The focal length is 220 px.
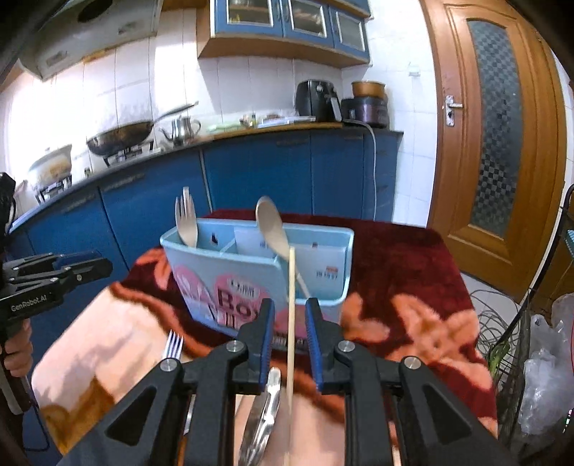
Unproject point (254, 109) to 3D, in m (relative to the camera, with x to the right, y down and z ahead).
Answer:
(-0.199, -0.843, 1.124)

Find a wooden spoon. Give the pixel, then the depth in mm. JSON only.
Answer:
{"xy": [272, 229], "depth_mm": 202}

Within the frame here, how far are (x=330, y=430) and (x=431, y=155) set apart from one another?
4.821ft

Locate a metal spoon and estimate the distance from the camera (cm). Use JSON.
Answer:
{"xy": [261, 419], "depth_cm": 14.2}

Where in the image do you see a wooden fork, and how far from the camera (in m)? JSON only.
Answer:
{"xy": [187, 222], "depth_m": 0.239}

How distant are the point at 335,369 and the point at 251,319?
0.14m

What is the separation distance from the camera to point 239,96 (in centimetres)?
104.0

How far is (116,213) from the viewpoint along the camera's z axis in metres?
0.56

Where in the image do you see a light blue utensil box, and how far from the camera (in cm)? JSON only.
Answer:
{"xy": [258, 265], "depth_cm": 16.1}

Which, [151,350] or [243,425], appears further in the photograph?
[151,350]

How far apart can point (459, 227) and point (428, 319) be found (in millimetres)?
1187

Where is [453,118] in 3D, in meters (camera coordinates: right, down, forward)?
(0.892, -0.699, 0.769)

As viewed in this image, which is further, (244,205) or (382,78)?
(382,78)

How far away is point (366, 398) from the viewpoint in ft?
0.17

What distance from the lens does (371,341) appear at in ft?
0.73

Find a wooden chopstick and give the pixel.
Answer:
(290, 322)

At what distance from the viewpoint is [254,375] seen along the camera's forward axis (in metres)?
0.07

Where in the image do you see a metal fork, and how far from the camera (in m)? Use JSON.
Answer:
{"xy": [173, 346], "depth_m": 0.203}

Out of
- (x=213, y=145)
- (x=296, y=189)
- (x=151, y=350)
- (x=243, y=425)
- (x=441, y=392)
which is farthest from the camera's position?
(x=296, y=189)

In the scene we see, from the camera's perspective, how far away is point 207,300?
0.694 feet

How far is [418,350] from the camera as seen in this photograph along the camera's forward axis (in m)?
0.20

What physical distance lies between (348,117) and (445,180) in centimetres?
71.1

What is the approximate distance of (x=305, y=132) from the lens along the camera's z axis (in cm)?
83.9
